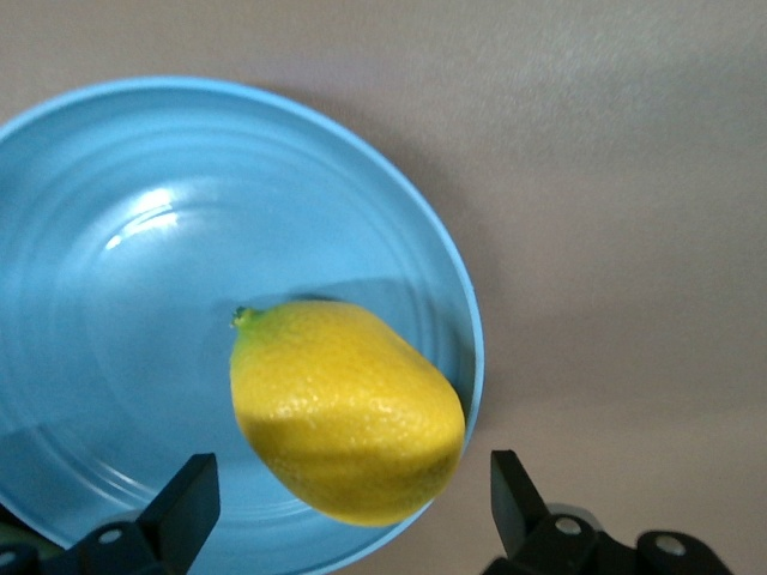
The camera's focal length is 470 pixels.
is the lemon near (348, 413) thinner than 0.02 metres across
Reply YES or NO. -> NO.
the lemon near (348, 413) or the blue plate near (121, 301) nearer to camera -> The lemon.
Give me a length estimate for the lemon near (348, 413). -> Approximately 87 millimetres.
